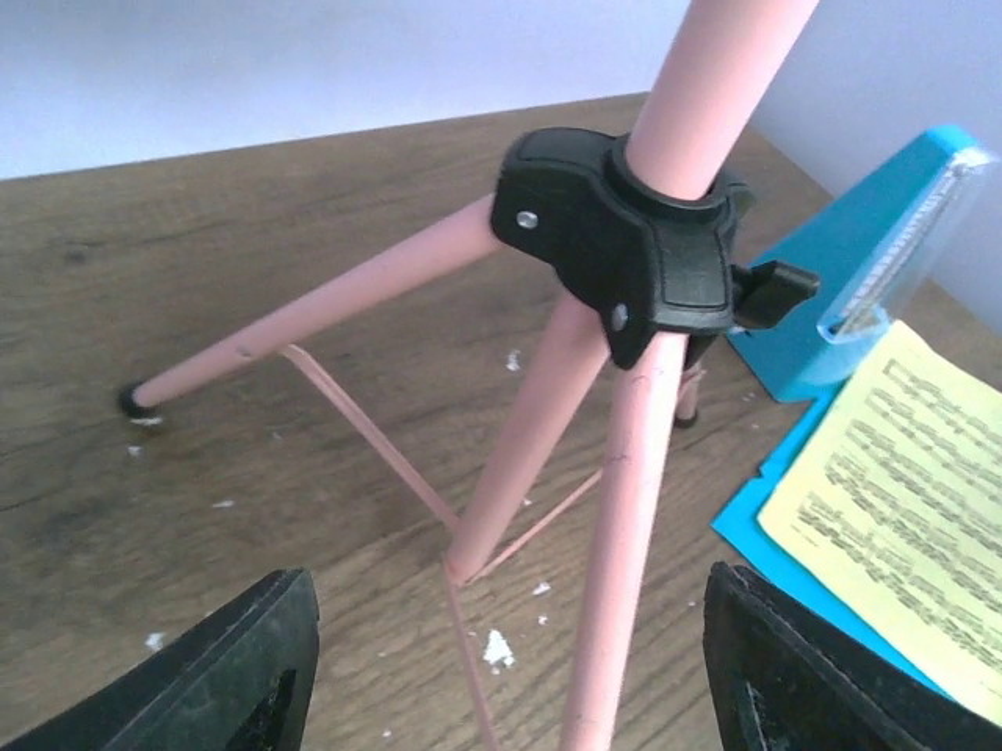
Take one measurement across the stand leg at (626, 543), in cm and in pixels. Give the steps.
Actual size ≈ 1.2 cm
Endpoints: (595, 538), (647, 547)
Apparent size = √((647 − 595)² + (547 − 538)²) = 53 px
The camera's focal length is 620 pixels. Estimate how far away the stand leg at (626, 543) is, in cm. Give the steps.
Distance = focal length × actual size / apparent size = 620 × 1.2 / 53 = 14.0 cm
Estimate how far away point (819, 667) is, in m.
0.062
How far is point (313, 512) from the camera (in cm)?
34.4
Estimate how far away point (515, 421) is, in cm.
20.7
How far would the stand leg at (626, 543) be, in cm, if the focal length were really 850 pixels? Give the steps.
Distance = focal length × actual size / apparent size = 850 × 1.2 / 53 = 19.2 cm
